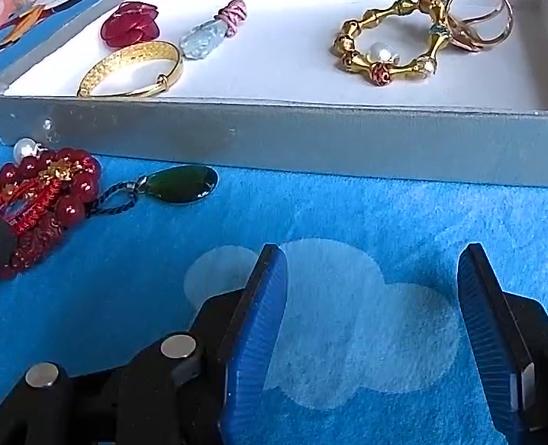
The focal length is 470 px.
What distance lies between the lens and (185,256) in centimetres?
15.6

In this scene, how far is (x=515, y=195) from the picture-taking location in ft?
0.476

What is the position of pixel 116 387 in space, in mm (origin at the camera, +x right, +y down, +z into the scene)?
(-31, 32, 83)

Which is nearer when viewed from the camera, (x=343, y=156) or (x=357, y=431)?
(x=357, y=431)

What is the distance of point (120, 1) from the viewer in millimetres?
303

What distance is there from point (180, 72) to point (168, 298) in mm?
140

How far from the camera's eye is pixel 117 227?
17.2cm

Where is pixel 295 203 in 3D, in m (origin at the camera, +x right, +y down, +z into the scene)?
(0.008, -0.007, 0.163)

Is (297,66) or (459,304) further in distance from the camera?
(297,66)

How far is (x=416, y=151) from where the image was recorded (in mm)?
147

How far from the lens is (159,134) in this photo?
0.592 ft

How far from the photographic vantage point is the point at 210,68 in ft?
0.792

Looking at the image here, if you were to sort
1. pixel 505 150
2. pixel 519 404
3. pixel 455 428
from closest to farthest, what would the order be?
pixel 519 404
pixel 455 428
pixel 505 150

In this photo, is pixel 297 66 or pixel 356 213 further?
pixel 297 66

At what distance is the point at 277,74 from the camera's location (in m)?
0.225

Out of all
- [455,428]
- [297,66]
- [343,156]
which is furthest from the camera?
[297,66]

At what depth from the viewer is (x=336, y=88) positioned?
0.207m

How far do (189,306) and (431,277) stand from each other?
0.073 meters

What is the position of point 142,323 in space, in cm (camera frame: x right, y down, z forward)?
(-4.1, 3.2, 14.0)

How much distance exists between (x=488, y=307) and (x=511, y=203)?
6.9 cm

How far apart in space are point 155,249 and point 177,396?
0.090 metres

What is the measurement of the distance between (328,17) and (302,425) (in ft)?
0.741

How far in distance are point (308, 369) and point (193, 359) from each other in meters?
0.047
